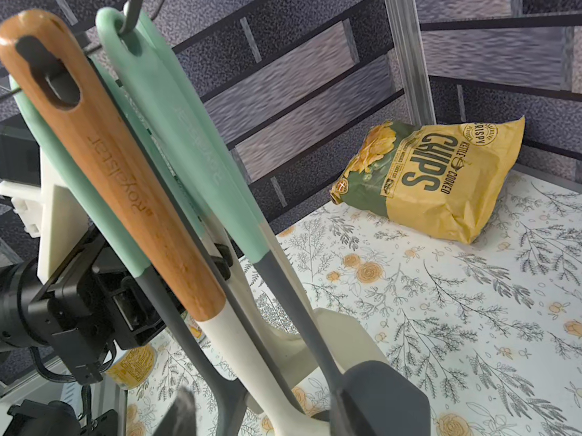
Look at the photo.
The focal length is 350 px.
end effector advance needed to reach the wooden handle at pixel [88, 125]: 5 centimetres.
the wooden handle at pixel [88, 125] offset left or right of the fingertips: Left by 6 centimetres.
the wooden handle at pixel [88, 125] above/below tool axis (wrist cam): Up by 6 centimetres.
